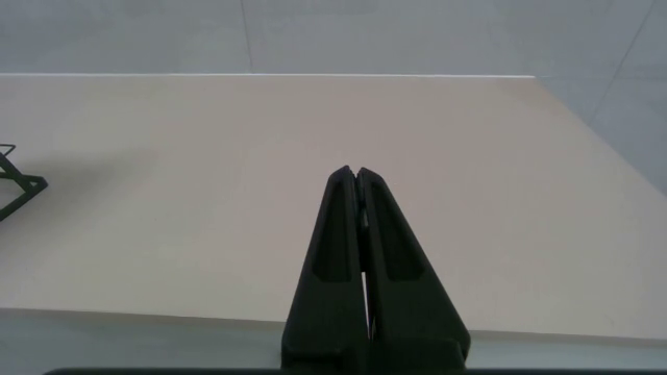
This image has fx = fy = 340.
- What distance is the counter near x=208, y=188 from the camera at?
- approx. 46.1 cm
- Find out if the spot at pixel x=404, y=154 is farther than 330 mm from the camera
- yes
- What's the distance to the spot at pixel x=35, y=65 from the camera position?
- approx. 78.7 cm
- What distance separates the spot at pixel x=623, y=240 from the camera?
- approx. 38.8 cm
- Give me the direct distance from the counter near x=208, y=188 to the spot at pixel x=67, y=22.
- approx. 60.0 cm
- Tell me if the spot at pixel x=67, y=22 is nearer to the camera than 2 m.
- yes
